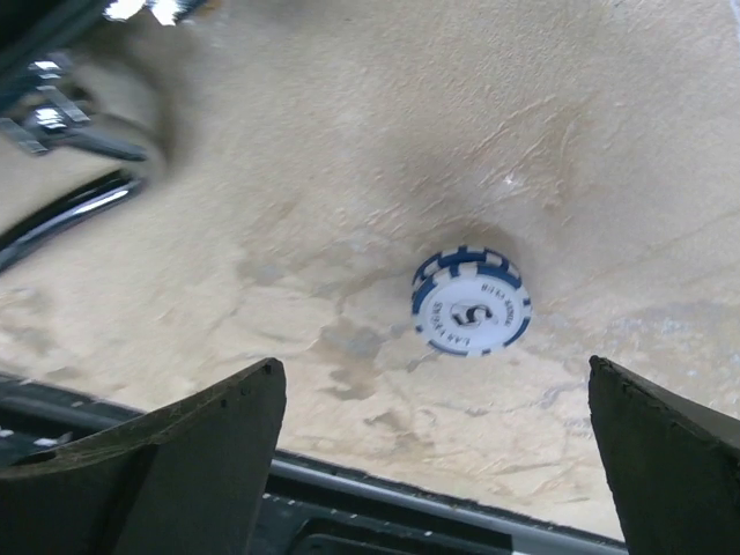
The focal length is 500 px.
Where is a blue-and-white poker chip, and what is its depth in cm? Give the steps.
Pixel: (472, 306)
Endpoints: (413, 309), (531, 309)
Apparent size = 531 − 413 = 118 px
Physical size ≈ 3.9 cm
Distance from the camera = focal length × physical size ÷ apparent size = 500 × 3.9 ÷ 118 = 16.5 cm
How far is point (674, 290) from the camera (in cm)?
18.4
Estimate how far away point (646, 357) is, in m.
0.207
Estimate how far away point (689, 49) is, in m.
0.130
